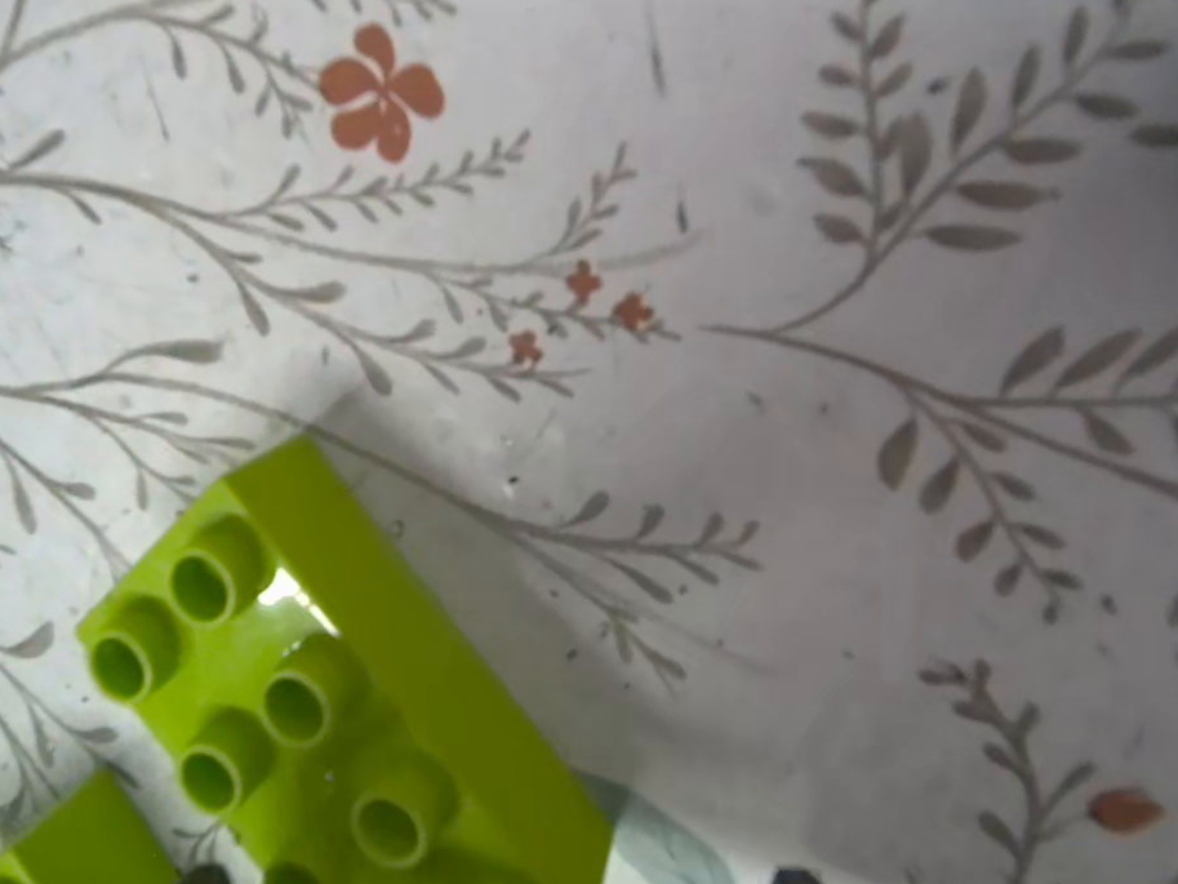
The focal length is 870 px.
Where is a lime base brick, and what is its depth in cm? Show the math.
Position in the image: (342, 728)
Endpoints: (240, 838), (477, 653)
Apparent size = √((477 − 240)² + (838 − 653)²) = 301 px
True size ≈ 3.6 cm
Depth = focal length × true size / apparent size = 870 × 3.6 / 301 = 10.4 cm
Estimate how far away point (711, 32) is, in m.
0.091
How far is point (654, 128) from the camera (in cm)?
9.4
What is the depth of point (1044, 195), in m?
0.086
